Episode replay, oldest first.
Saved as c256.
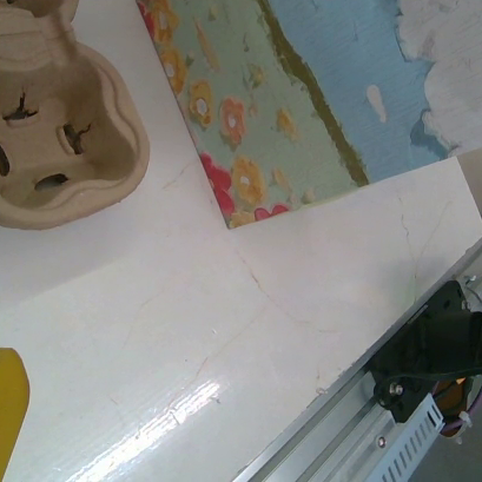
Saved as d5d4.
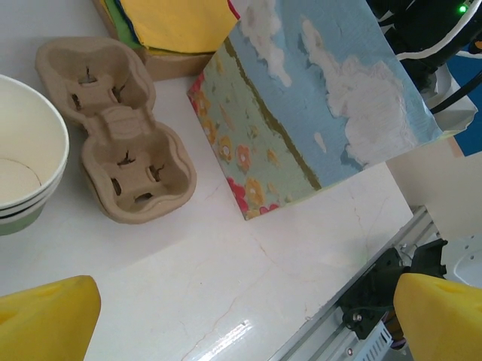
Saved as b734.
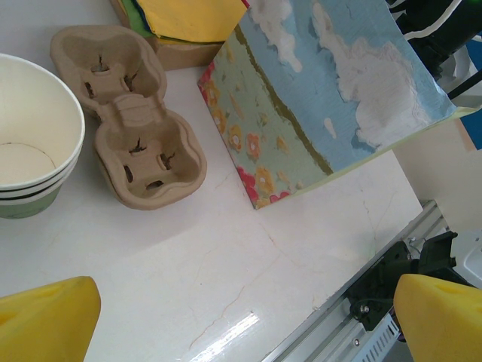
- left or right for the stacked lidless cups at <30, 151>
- Left.
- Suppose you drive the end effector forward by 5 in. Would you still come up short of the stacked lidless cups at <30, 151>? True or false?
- true
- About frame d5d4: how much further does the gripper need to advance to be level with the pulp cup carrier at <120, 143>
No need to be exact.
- Something like 9 in.
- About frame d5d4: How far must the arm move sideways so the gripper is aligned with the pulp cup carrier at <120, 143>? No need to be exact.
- Approximately 5 in left.
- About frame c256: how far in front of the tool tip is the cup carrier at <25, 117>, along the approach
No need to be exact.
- Close to 8 in.
